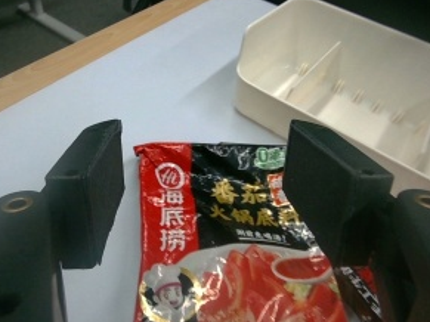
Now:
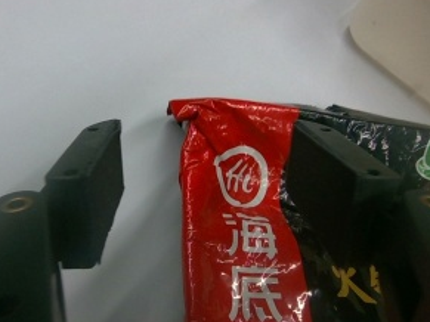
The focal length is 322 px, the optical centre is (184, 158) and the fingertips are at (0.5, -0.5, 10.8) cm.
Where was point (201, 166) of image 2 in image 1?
[148, 172]
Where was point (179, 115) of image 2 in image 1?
[137, 152]
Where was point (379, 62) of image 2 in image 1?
[252, 119]
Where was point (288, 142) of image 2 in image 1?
[189, 157]
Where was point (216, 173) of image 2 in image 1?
[156, 175]
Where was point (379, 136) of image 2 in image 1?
[232, 151]
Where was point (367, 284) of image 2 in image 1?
[229, 214]
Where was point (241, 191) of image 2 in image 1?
[170, 183]
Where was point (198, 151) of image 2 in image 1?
[146, 166]
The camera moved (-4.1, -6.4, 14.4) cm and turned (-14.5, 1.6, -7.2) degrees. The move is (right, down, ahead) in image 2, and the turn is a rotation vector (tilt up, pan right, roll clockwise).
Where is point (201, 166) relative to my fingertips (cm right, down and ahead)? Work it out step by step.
Same point in image 1: (148, 172)
Lens distortion: small
Corrected for the turn = (148, 172) rotated by (14.5, -1.6, 7.2) degrees = (142, 84)
Parallax in y = 84 - 166 = -82 px
Pixels from centre = 84 - 158 = -74 px
Depth = (focal length × move down - pixels from centre × move ahead) / parallax = (322 × (-6.4) - (-74) × 14.4) / (-82) = (-2060.8 - (-1065.6)) / (-82) = -995.2 / (-82) = 12.1 cm
Right of the camera = (x - centre x) × depth / focal length = (201 - 184) × 12.1 / 322 = 0.6 cm
Down from the camera = (y - centre y) × depth / focal length = (166 - 158) × 12.1 / 322 = 0.3 cm
Offset = (right, down, depth) - fingertips = (0.6, 0.3, 12.1) - (0.5, -0.5, 10.8) = (0.1, 0.8, 1.3) cm
Between the fingers? maybe
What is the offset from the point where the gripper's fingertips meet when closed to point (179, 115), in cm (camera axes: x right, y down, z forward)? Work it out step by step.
Same point in image 1: (137, 152)
Lens distortion: small
Corrected for the turn = (137, 152) rotated by (14.5, -1.6, 7.2) degrees = (132, 61)
Parallax in y = 61 - 115 = -54 px
Pixels from centre = 61 - 158 = -97 px
Depth = (focal length × move down - pixels from centre × move ahead) / parallax = (322 × (-6.4) - (-97) × 14.4) / (-54) = (-2060.8 - (-1396.8)) / (-54) = -664 / (-54) = 12.3 cm
Right of the camera = (x - centre x) × depth / focal length = (179 - 184) × 12.3 / 322 = -0.2 cm
Down from the camera = (y - centre y) × depth / focal length = (115 - 158) × 12.3 / 322 = -1.6 cm
Offset = (right, down, depth) - fingertips = (-0.2, -1.6, 12.3) - (0.5, -0.5, 10.8) = (-0.7, -1.1, 1.5) cm
Between the fingers? no
